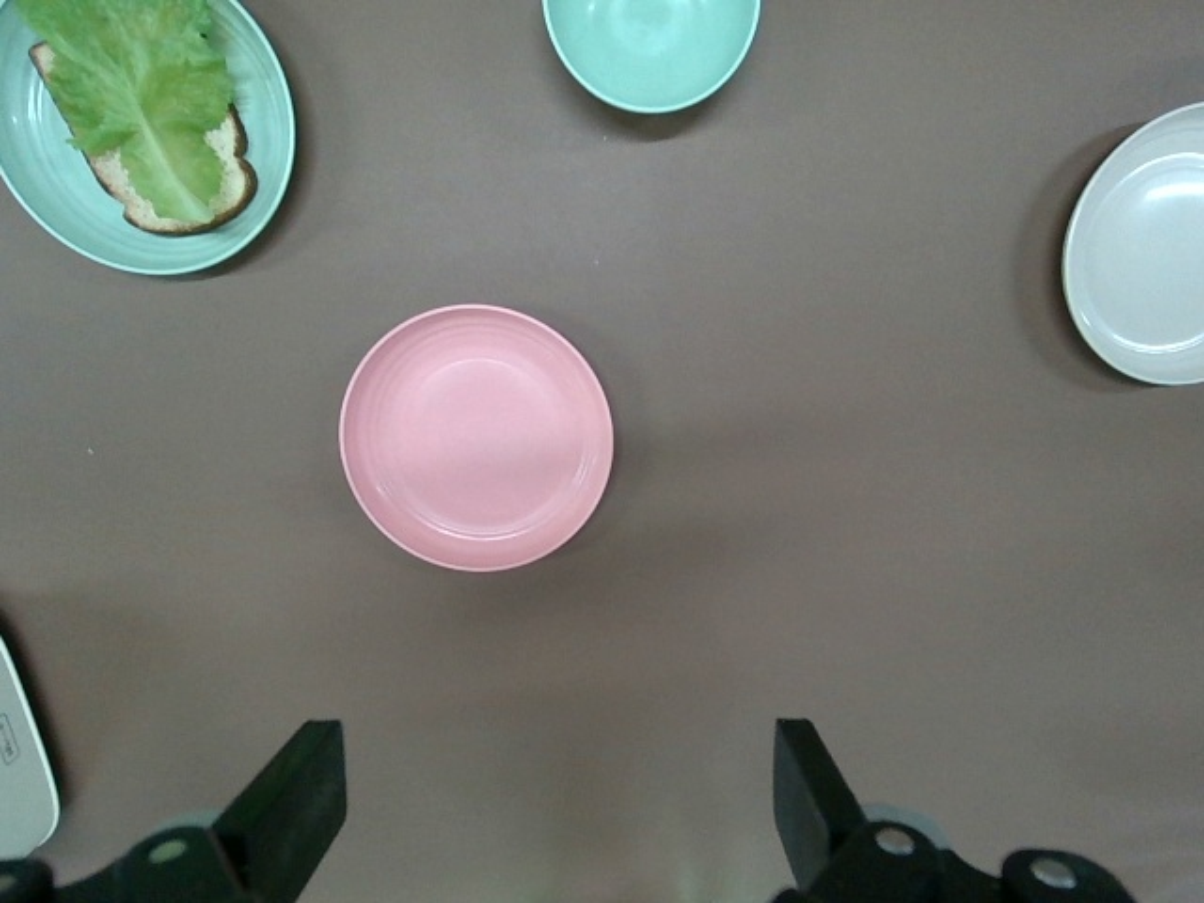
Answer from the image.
How wide does the pink plate at pixel (475, 435) measure?
Answer: approx. 19.9 cm
Give the depth of the pink plate at pixel (475, 435) relative to the camera.
Answer: approx. 55.2 cm
